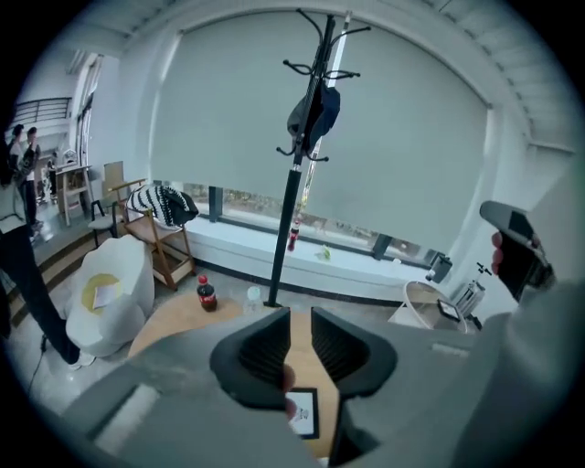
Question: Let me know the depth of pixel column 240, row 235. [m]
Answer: 1.152 m

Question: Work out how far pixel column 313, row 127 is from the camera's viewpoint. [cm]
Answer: 38.6 cm

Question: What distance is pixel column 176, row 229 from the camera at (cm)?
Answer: 86.3 cm

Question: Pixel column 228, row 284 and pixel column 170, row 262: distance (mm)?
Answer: 657 mm

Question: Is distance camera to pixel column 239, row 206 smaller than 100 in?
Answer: yes

